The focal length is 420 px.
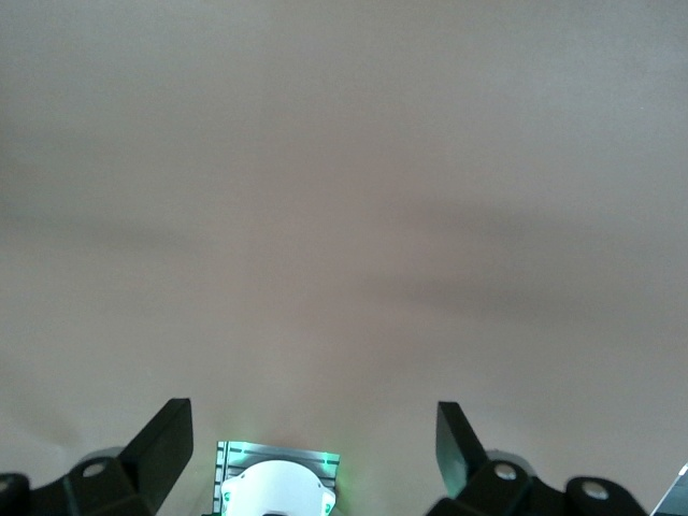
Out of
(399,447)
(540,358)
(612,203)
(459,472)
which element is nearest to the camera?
(459,472)

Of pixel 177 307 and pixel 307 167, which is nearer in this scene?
pixel 307 167

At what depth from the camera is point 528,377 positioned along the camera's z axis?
23.52 inches

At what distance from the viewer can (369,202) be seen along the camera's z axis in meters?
0.495

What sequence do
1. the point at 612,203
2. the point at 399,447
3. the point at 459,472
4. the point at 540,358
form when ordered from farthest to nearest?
1. the point at 399,447
2. the point at 540,358
3. the point at 612,203
4. the point at 459,472

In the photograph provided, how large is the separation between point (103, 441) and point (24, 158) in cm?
42.6

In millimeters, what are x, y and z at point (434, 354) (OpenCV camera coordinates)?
(123, 132, 579)

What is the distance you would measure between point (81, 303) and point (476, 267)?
1.689ft

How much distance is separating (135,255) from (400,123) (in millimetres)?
357

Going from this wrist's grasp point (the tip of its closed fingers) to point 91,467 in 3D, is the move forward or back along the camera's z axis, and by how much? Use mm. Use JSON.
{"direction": "back", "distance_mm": 57}

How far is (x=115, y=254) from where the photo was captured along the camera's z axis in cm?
51.4

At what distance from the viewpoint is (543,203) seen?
1.638 feet

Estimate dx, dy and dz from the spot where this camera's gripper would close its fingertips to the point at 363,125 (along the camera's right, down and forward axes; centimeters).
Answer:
(3.0, -20.9, 29.8)

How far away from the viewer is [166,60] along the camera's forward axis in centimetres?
43.3

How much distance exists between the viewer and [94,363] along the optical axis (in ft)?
1.889

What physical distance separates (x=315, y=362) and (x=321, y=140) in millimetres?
301

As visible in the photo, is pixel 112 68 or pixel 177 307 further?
pixel 177 307

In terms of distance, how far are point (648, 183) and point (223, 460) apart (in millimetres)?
707

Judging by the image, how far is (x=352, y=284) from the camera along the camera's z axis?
1.756ft

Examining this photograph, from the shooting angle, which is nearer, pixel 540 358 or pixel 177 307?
pixel 177 307

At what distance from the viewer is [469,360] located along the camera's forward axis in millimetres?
585

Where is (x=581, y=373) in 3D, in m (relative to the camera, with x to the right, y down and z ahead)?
(0.338, 0.165, 0.596)

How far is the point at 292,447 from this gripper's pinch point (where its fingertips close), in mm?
537

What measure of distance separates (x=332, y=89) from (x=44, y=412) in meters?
0.613

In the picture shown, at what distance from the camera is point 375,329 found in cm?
56.2

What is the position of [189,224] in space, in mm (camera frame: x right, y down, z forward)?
(-189, -43, 501)

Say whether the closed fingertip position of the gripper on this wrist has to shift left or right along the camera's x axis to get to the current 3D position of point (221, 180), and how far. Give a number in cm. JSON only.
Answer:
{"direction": "left", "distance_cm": 13.4}
